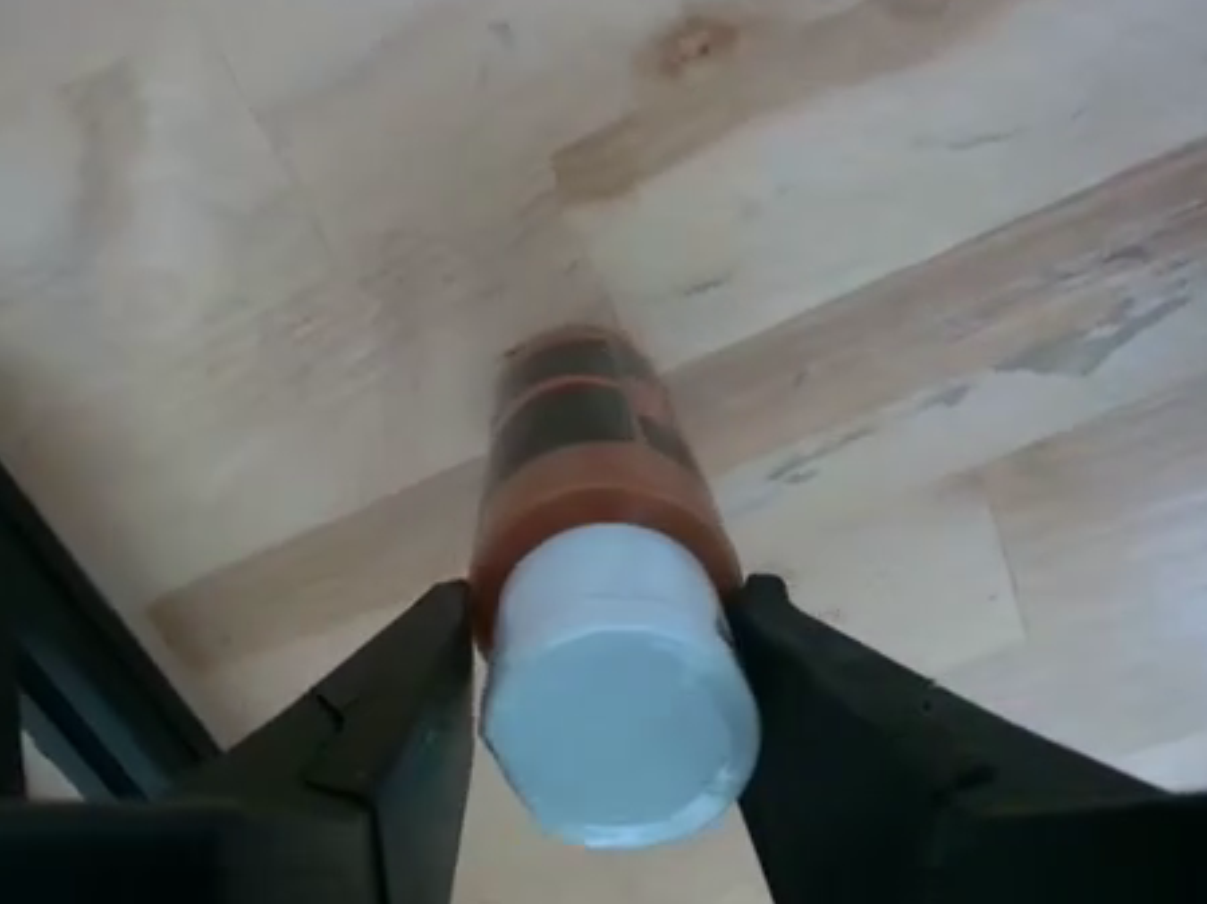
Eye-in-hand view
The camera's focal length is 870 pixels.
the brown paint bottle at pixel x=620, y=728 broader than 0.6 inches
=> Yes.
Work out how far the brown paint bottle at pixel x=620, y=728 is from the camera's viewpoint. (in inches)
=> Approximately 3.2 inches.
